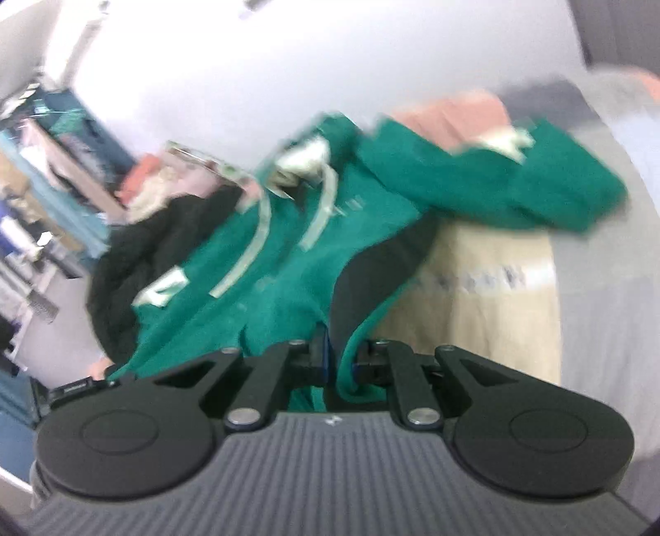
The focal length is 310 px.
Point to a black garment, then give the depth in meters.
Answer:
(136, 256), 0.791 meters

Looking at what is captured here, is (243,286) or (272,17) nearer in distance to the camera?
(243,286)

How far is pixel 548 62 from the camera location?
0.937 metres

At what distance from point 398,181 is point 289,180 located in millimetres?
245

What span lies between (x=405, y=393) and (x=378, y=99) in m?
1.585

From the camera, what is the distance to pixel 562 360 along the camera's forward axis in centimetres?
20.2

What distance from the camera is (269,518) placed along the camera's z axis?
31 millimetres

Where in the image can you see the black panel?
[371,268]

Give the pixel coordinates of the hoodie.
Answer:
(264, 264)

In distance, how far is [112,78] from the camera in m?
1.406

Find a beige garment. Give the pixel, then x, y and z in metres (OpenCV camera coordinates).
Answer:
(487, 297), at (0.150, 0.038, 0.281)

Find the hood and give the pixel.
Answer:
[305, 161]

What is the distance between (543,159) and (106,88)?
2502 millimetres

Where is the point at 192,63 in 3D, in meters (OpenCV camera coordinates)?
(-0.827, -1.121, 1.346)

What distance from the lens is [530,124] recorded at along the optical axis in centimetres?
33.5

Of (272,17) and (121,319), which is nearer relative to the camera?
(121,319)

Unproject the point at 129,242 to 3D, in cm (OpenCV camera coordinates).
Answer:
(-64.9, -5.2, 79.7)

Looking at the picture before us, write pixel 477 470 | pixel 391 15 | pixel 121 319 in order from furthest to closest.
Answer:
pixel 391 15
pixel 121 319
pixel 477 470

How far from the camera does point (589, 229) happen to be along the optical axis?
0.236 meters

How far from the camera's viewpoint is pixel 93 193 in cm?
143.3

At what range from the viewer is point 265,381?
0.232ft

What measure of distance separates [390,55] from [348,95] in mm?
312
